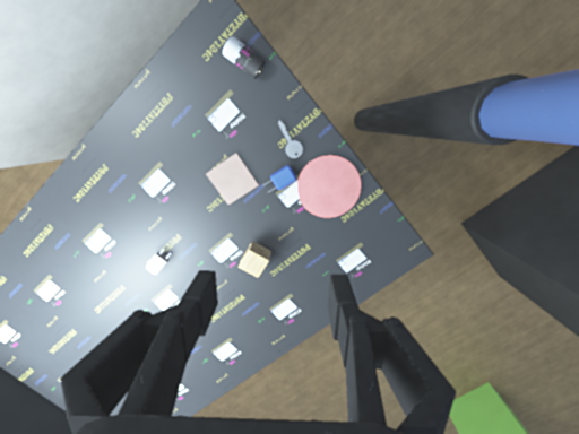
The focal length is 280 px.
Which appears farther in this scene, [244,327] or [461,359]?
[461,359]

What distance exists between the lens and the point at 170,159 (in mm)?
425

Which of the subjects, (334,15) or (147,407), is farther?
(334,15)

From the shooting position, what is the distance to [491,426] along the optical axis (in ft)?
4.735

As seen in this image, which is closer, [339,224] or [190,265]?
[339,224]

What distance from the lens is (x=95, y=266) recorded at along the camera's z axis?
0.489 m

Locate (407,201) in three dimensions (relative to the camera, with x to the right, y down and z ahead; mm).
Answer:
(547, -71, 1280)

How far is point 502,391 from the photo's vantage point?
1624 mm

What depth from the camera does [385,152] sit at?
1.212 metres

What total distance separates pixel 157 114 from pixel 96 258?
0.907ft

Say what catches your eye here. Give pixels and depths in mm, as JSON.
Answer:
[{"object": "battery", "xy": [243, 57], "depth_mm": 354}, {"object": "coaster", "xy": [328, 185], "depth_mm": 425}, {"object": "cube", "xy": [255, 259], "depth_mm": 434}, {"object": "key", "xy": [291, 145], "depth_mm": 409}, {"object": "plug", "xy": [283, 178], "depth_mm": 412}, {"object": "tile", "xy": [232, 179], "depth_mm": 428}]

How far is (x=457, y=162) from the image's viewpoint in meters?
1.216

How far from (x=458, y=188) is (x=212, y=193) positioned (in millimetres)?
1208

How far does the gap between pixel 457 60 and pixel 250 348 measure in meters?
1.272

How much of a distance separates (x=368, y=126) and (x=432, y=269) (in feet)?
2.781

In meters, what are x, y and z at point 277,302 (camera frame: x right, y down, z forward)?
(-0.021, 0.155, 0.500)

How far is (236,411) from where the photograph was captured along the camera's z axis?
1747 millimetres

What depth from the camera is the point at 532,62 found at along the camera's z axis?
1086mm
